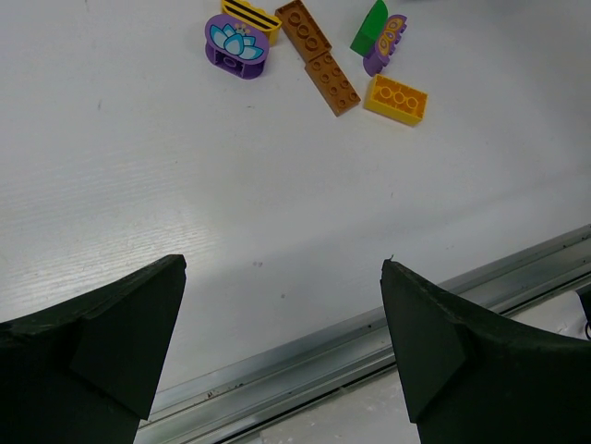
For moving the yellow lego at (391, 99) to the green lego at (374, 22), state the direction in the image: up or down. Format: JSON
=> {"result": "up"}
is the robot's hand on the left or right of the green lego at (374, 22) in this shot? Format: JSON
=> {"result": "left"}
In image coordinates, is the end effector's position left of the yellow lego at (391, 99)? Format: JSON
=> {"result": true}
Advancing 28 inches: do the gripper fingertips pass the green lego at (374, 22)? Format: JSON
=> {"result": true}
